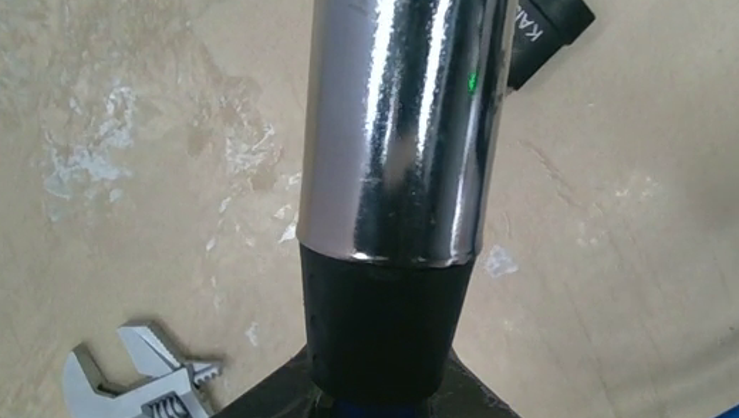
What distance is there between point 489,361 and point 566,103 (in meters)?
0.139

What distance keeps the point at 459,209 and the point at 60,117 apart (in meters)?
0.291

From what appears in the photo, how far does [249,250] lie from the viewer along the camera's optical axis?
12.47 inches

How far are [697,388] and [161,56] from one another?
0.325 m

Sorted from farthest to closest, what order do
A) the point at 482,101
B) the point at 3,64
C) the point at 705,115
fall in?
the point at 3,64, the point at 705,115, the point at 482,101

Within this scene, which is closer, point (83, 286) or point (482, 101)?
point (482, 101)

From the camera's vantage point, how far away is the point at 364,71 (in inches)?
2.79

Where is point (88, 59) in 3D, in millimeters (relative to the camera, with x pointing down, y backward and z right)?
(-72, -306, -134)

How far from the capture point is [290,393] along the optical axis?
91 mm

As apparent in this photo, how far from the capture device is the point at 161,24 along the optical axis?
0.301 meters

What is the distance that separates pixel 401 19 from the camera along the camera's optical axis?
69 mm

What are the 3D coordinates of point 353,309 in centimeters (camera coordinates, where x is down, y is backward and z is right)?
(1.3, -7.7, -0.2)

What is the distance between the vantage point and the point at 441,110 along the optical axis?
0.232ft

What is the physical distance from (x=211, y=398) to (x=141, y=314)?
0.058 metres

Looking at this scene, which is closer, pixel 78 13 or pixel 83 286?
pixel 78 13

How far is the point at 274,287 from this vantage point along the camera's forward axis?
1.047 ft

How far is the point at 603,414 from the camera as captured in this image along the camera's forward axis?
1.047 ft

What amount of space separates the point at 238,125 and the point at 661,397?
26.4 cm

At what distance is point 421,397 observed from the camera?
8.7cm

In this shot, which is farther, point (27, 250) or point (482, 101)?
point (27, 250)

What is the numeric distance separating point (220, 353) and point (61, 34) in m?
0.175

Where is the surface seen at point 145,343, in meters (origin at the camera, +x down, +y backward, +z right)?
(0.068, -0.318, -0.112)

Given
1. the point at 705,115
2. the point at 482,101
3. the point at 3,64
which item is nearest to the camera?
the point at 482,101
